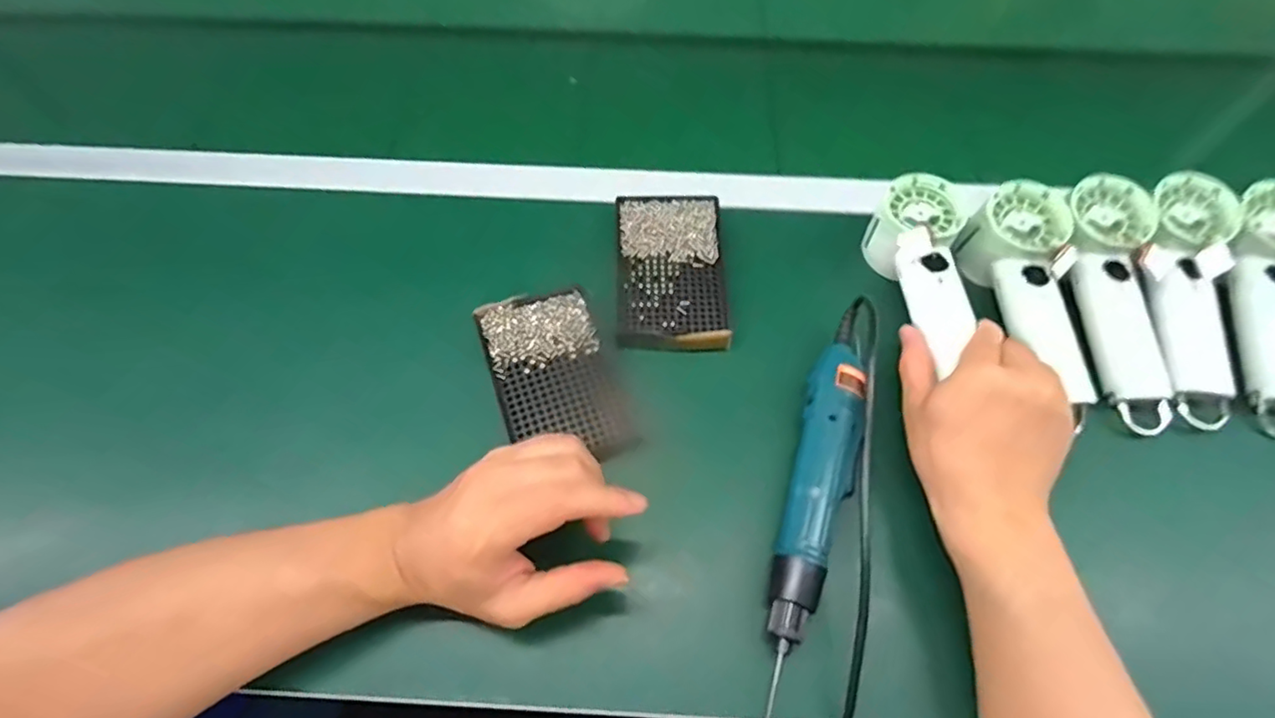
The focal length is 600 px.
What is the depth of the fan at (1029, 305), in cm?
46.0
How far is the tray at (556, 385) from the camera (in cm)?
44.6
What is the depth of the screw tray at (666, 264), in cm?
49.1
